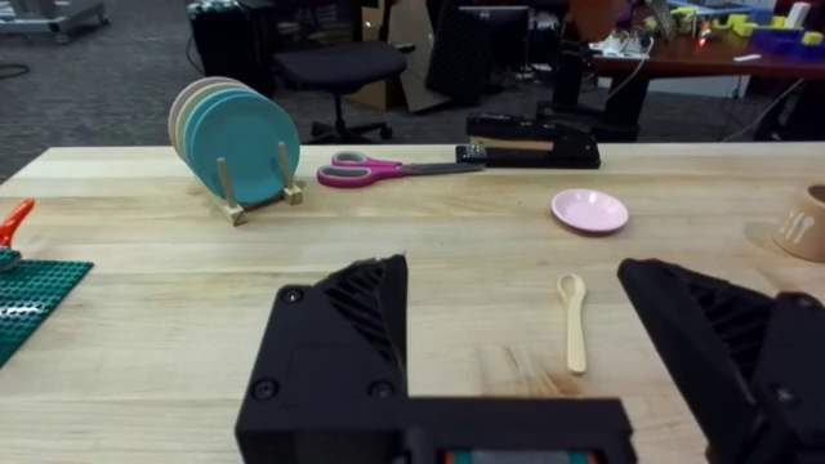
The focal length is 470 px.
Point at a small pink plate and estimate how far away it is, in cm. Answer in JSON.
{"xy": [588, 210], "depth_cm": 51.5}
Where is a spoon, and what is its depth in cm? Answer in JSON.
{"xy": [571, 285], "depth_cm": 42.8}
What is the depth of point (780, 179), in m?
0.58
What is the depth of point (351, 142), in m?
2.35
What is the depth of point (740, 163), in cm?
61.5
